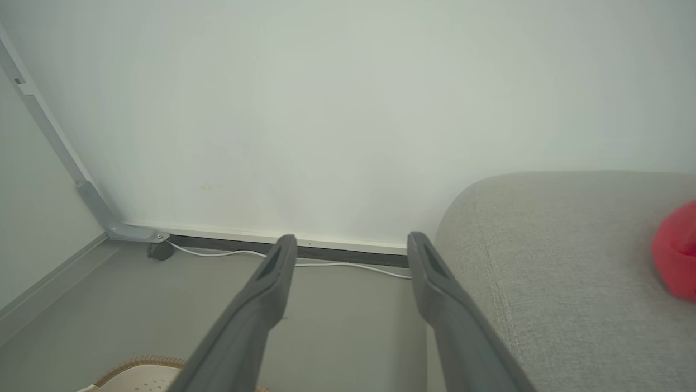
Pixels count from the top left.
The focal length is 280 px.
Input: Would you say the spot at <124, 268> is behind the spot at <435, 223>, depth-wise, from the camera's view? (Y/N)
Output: Y
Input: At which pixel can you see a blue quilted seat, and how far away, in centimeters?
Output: I can't see the blue quilted seat here.
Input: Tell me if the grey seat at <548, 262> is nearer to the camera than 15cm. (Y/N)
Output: N
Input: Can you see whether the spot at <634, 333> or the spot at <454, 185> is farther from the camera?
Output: the spot at <454, 185>
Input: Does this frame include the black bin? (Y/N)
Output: N
